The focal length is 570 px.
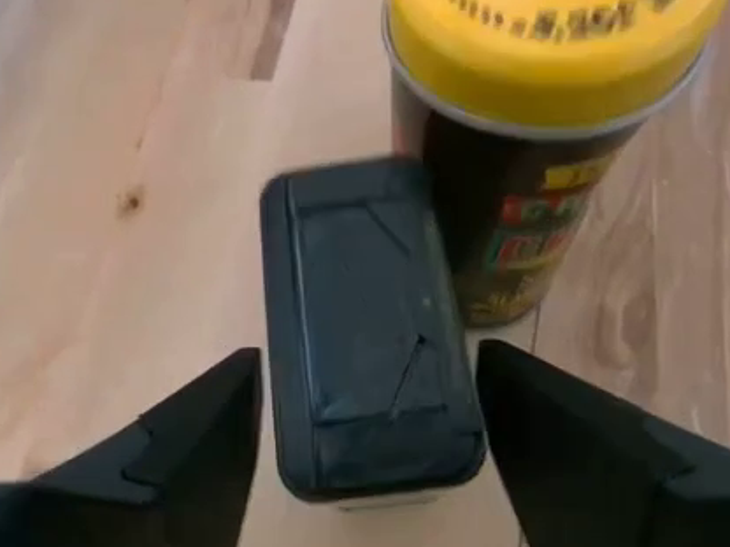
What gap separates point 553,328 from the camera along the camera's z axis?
173 mm

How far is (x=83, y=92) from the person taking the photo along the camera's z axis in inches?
8.52

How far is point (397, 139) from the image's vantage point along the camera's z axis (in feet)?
0.367

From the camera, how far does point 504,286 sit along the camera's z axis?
14.3 centimetres

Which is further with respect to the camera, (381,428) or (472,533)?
(472,533)

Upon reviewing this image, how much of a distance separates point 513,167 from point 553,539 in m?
0.056

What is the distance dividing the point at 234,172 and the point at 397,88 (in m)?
0.113

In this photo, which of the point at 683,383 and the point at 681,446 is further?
the point at 683,383

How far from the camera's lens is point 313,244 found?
0.326ft

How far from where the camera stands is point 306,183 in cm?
10.4

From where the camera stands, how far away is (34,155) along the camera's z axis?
20.6 centimetres

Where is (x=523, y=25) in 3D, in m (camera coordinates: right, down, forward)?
(0.021, -0.033, 0.078)

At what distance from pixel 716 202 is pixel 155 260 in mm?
181

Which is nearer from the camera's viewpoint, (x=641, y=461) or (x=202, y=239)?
(x=641, y=461)

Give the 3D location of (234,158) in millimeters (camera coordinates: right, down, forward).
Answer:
(-47, -41, 201)

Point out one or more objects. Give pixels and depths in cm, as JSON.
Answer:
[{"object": "yellow-lidded jar", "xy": [548, 113], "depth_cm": 8.3}, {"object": "dark boxy tin", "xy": [372, 333], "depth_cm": 9.3}]

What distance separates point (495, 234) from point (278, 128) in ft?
0.376

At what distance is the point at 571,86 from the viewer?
79 millimetres
